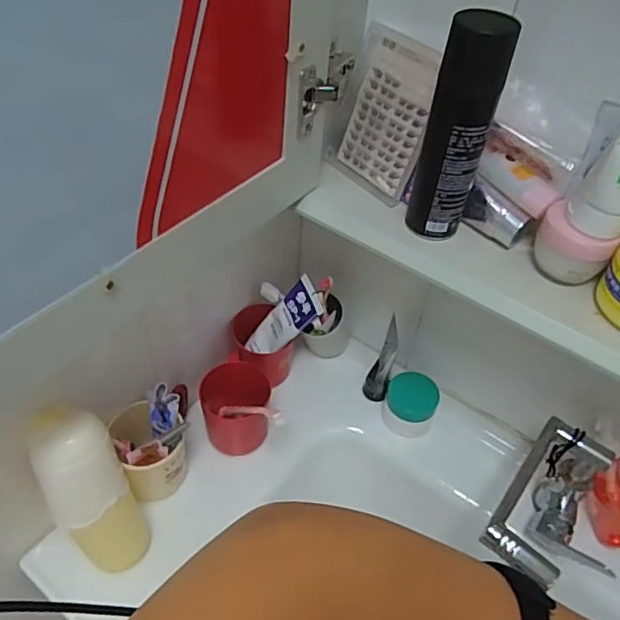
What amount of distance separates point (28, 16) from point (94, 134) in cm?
13.6

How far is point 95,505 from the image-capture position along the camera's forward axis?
0.53m

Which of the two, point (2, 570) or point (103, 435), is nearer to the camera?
point (103, 435)

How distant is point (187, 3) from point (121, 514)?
51.5 centimetres

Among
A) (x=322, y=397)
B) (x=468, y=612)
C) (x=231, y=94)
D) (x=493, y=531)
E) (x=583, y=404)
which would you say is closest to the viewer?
(x=468, y=612)

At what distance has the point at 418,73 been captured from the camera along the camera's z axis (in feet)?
1.65

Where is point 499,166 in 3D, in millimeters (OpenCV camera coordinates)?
(171, -129, 491)

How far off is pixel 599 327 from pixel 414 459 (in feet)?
1.12

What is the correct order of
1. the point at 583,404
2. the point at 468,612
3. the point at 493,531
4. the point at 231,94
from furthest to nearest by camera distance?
the point at 583,404, the point at 231,94, the point at 493,531, the point at 468,612

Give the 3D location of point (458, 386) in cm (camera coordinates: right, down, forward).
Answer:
(20.7, 10.7, 75.8)

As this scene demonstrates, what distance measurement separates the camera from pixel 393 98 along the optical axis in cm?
52.2

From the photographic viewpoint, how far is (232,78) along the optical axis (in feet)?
1.82

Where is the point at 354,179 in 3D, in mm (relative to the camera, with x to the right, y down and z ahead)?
(46, -135, 560)

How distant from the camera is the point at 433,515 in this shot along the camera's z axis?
2.228 ft

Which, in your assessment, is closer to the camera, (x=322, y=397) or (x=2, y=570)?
(x=2, y=570)

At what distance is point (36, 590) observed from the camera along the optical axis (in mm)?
592

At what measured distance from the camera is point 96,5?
56.6cm

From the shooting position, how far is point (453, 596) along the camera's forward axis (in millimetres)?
239

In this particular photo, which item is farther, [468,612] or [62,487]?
[62,487]

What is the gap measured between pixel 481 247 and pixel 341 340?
1.095 ft

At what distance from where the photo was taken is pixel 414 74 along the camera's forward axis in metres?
0.51

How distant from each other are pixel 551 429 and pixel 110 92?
62.3cm

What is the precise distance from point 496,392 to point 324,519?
54.5cm
